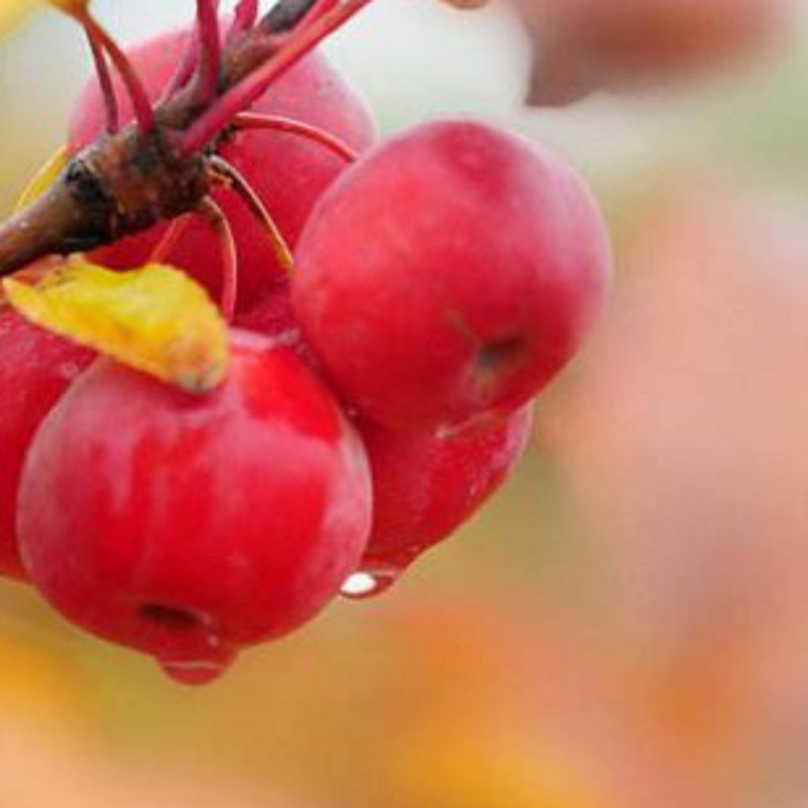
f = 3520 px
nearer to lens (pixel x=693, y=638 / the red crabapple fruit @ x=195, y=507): The red crabapple fruit @ x=195, y=507.
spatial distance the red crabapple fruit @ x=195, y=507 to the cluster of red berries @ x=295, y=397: 1.2 centimeters.
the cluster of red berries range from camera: 25.2 centimeters.
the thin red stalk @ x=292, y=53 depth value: 24.3 centimeters.
